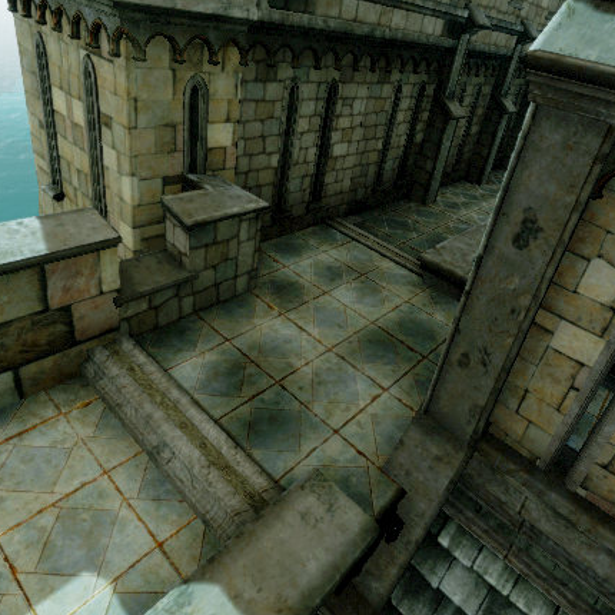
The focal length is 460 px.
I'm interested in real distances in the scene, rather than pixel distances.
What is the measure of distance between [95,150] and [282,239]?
140 inches

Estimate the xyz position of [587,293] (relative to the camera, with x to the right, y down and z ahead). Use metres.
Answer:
(2.36, -0.12, 3.64)

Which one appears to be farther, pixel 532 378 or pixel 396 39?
pixel 396 39

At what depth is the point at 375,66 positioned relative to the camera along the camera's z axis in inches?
333

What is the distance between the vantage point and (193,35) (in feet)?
19.0

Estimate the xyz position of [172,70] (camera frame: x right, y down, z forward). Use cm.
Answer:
(-178, -316, 595)

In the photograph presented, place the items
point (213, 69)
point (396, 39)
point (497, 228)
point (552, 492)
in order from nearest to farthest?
point (497, 228) → point (552, 492) → point (213, 69) → point (396, 39)

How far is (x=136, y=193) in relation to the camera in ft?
21.6

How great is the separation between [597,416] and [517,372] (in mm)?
2784

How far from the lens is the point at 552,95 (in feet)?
9.32

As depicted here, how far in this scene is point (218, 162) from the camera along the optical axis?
23.8 ft

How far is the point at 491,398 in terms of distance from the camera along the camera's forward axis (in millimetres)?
4369

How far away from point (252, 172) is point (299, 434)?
178 inches

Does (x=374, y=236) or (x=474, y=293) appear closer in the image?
(x=474, y=293)

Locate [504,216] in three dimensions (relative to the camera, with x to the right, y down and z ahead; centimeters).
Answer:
(166, -77, 363)

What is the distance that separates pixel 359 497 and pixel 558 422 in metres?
2.09

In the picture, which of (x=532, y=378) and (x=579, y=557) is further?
(x=579, y=557)

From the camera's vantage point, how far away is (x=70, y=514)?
4.76 metres

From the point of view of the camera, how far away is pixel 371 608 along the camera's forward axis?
4.84 m

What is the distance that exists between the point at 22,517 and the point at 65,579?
29.8 inches

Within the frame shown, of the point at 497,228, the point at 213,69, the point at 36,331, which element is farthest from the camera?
the point at 213,69

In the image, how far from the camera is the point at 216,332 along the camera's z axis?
6629 millimetres

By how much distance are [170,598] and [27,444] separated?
2.53 m
